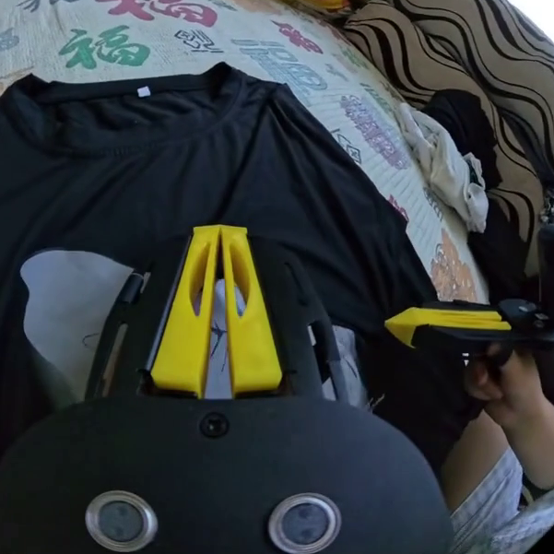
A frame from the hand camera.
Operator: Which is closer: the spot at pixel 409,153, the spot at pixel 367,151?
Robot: the spot at pixel 367,151
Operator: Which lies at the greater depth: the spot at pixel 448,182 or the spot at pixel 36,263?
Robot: the spot at pixel 448,182
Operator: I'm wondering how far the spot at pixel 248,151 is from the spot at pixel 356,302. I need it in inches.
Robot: about 7.8 inches
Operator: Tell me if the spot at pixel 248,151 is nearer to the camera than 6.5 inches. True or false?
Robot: false
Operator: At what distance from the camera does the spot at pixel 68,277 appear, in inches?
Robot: about 5.9 inches
